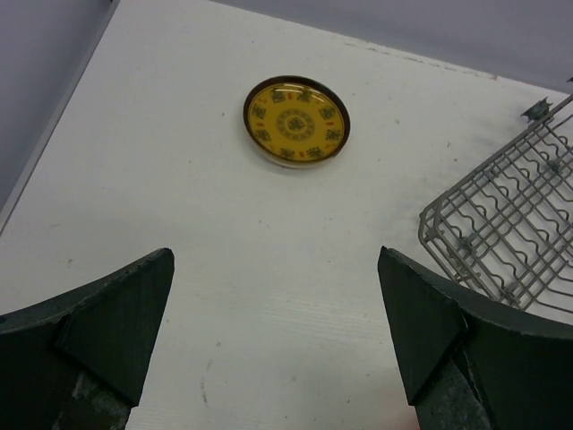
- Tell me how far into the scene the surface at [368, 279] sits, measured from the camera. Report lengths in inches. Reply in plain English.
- Judging by eye, the surface at [368, 279] is 17.4 inches from the camera.
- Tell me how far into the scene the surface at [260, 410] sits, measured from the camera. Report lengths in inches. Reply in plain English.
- Judging by eye, the surface at [260, 410] is 14.4 inches from the camera.
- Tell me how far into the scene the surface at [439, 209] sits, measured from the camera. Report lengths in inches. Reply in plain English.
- Judging by eye, the surface at [439, 209] is 16.6 inches from the camera.
